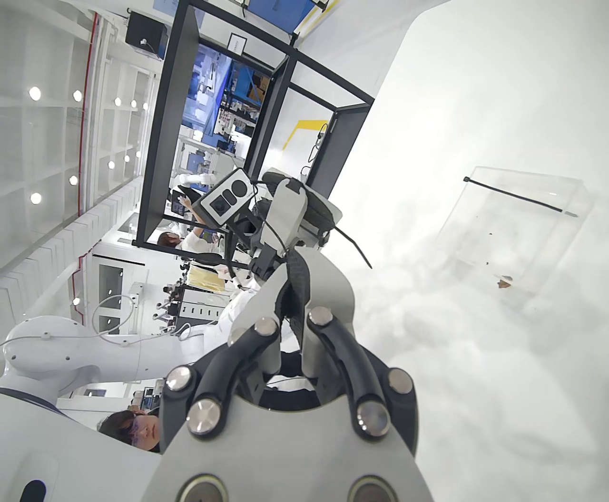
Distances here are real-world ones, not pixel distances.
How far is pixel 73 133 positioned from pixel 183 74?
397.9 centimetres

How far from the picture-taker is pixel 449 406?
0.753ft

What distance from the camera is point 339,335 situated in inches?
3.00

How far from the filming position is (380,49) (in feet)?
5.27

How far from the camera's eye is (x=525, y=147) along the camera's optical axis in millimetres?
220

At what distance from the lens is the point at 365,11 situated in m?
1.98

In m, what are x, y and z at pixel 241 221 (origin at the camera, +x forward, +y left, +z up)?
(0.256, 0.065, 0.022)

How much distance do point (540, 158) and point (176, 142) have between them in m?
0.98

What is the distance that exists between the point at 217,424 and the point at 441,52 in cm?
52.6

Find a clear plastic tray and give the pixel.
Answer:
(533, 247)

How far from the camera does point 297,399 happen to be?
3.274 ft

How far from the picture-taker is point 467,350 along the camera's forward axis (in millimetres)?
229

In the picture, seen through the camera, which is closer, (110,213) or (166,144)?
(166,144)

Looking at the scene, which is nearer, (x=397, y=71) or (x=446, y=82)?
(x=446, y=82)

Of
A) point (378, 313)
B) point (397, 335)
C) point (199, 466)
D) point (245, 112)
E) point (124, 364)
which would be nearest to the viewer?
point (199, 466)

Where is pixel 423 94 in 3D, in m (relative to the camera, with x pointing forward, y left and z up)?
(0.368, -0.206, 0.244)

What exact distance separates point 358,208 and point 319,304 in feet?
1.30

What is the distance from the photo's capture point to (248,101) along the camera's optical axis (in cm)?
236.3
